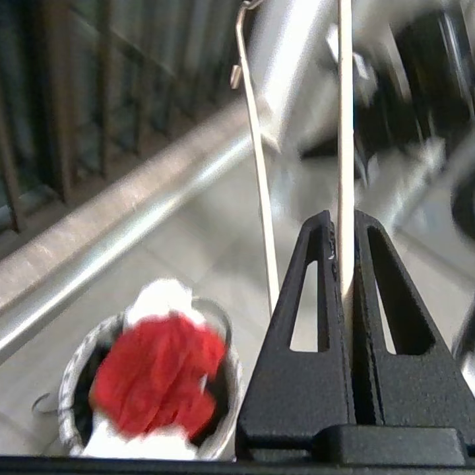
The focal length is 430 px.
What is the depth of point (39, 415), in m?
1.112
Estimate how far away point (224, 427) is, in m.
0.913
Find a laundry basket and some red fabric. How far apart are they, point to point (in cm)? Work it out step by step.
Laundry basket: pixel (74, 388), depth ~ 88.5 cm
Red fabric: pixel (148, 393), depth ~ 84.2 cm
Gap across the image ~ 16.8 cm
Depth gap = 88.5 - 84.2 = 4.3 cm
Total distance = sqrt(gap across the image**2 + depth gap**2) = sqrt(16.8**2 + 4.3**2) = 17.3 cm
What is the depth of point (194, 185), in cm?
148.5
